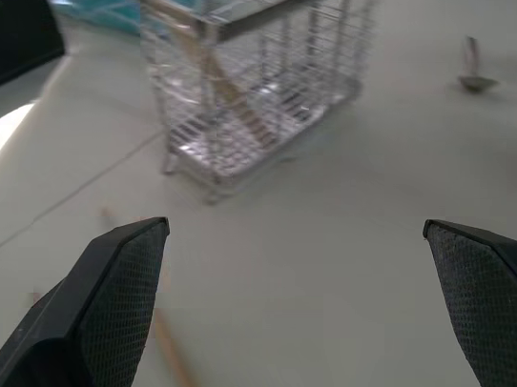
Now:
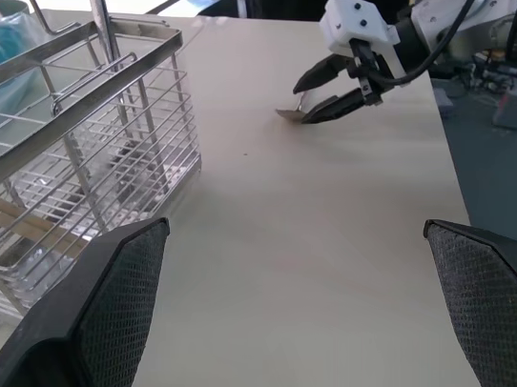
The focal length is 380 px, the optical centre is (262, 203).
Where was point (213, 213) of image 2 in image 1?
[359, 138]
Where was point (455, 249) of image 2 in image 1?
on the gripper
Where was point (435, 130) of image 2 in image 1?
out of view
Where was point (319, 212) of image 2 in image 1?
[461, 163]
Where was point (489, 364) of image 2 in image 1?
on the gripper
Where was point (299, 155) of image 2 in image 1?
[454, 112]
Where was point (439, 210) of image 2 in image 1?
out of view
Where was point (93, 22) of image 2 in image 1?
out of view
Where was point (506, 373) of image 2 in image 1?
on the gripper
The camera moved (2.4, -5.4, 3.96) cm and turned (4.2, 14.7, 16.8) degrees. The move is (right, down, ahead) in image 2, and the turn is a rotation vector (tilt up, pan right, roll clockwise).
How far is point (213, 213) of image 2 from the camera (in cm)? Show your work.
In image 1: (359, 138)
Lens distortion: small
With the camera's turn undone = (359, 138) rotated by (-4.2, -14.7, -16.8) degrees = (242, 157)
Shift in y = 157 - 213 = -56 px
Pixels from centre = 157 - 203 = -46 px
Depth = (focal length * move down - pixels from centre * move ahead) / shift = (380 * (-5.4) - (-46) * 3.96) / (-56) = (-2052 - (-182.16)) / (-56) = -1869.84 / (-56) = 33.4 cm
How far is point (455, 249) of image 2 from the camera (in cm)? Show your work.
In image 1: it moves with the camera, so can't triangulate
Depth by eye: about 8.9 cm
